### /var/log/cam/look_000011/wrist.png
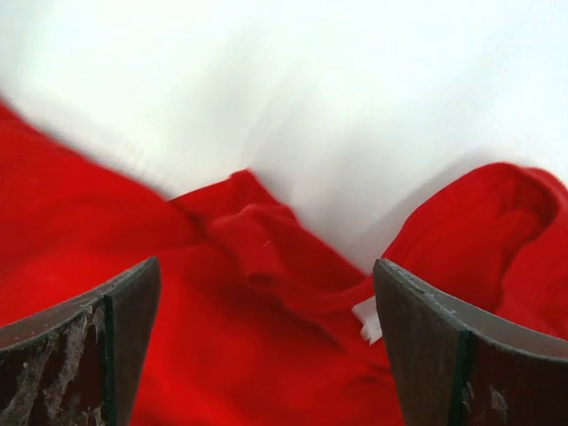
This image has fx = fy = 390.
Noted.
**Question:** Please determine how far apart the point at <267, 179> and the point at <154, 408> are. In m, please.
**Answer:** 0.133

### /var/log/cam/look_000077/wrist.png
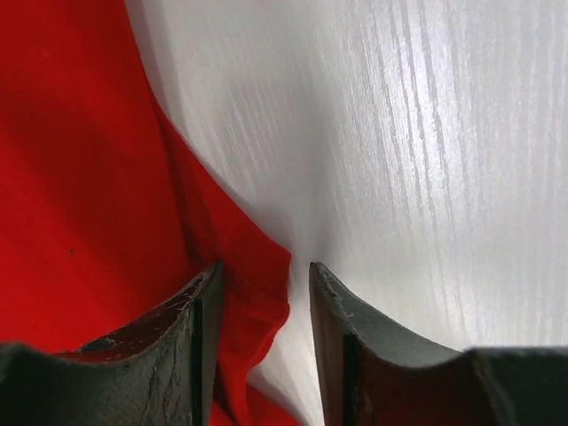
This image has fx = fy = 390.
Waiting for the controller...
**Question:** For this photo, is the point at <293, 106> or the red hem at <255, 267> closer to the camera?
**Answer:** point at <293, 106>

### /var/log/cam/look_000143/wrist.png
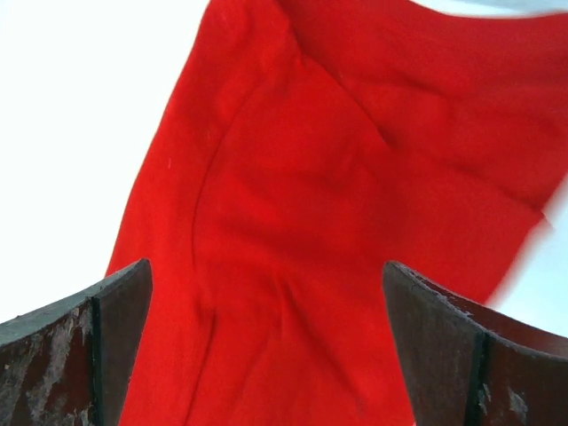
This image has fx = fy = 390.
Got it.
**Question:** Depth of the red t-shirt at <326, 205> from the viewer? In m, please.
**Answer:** 0.265

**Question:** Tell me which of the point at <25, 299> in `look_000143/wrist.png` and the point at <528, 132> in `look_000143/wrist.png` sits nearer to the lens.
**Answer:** point at <528, 132> in `look_000143/wrist.png`

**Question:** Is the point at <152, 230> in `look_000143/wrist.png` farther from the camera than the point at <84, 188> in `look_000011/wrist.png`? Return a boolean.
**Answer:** True

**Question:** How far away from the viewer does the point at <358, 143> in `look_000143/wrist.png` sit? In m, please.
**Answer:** 0.261

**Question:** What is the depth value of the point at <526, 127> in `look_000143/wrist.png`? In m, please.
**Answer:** 0.240

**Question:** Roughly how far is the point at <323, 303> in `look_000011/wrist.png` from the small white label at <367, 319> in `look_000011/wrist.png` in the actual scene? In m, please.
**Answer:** 0.023

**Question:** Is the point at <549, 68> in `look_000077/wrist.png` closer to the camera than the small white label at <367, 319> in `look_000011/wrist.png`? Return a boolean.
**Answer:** True

